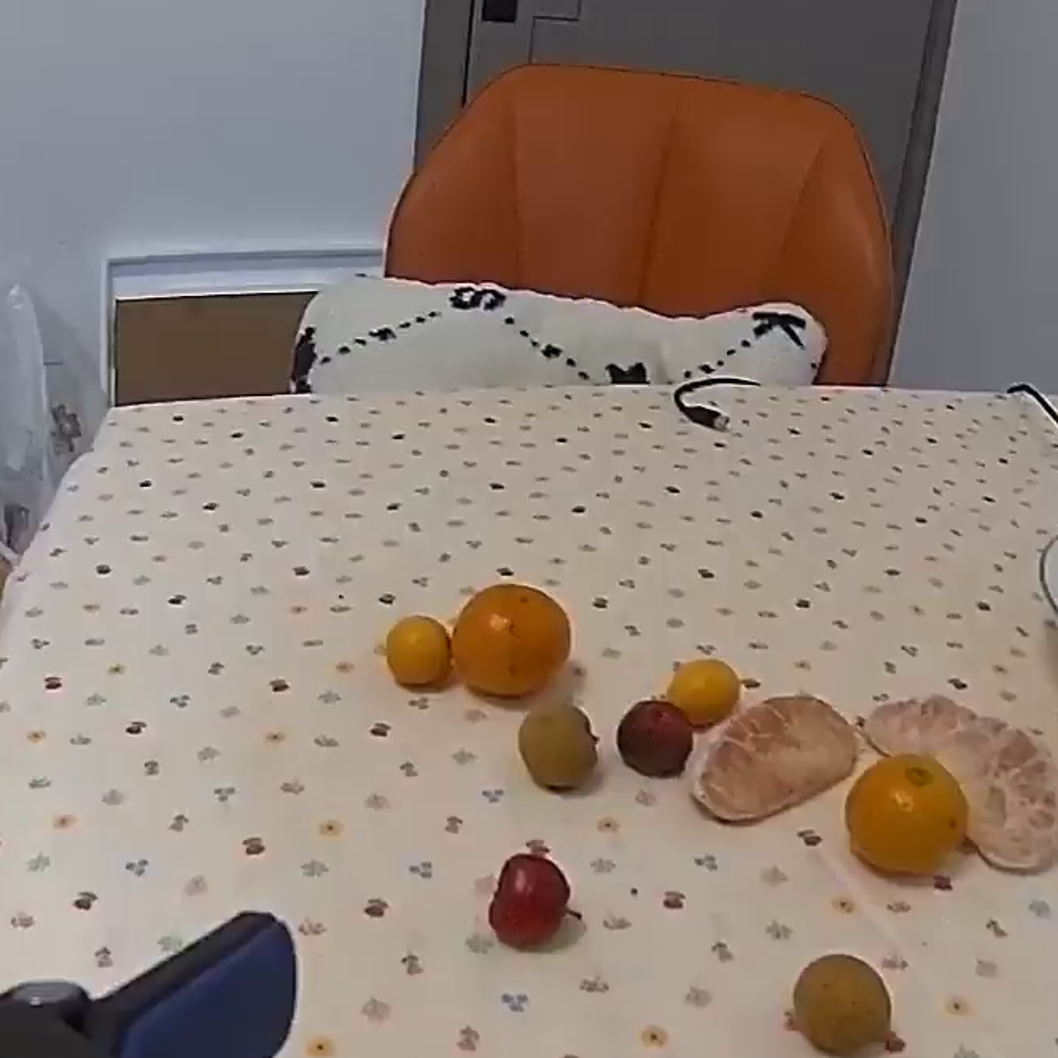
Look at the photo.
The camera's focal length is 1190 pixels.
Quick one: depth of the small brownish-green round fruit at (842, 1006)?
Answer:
It's about 0.304 meters away.
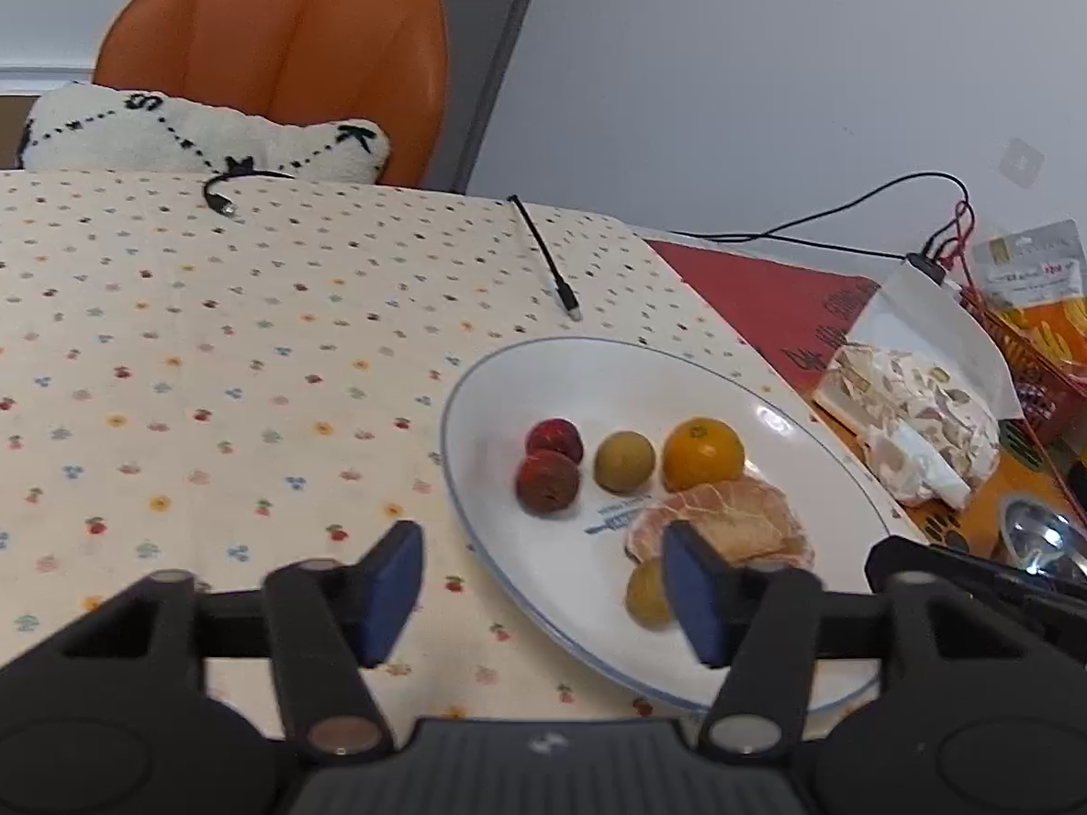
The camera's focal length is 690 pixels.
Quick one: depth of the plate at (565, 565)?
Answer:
It's about 0.255 meters away.
